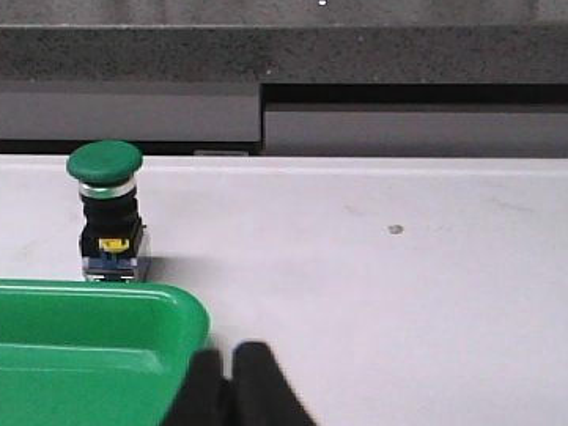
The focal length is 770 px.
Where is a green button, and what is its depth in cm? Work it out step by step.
Position in the image: (99, 164)
Edges: (68, 162), (140, 162)
Apparent size = 140 - 68 = 72 px
Real size: about 3.6 cm
Depth = focal length * real size / apparent size = 770 * 3.6 / 72 = 38.5 cm
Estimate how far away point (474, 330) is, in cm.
38.4
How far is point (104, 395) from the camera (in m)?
0.35
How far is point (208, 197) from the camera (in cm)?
50.7
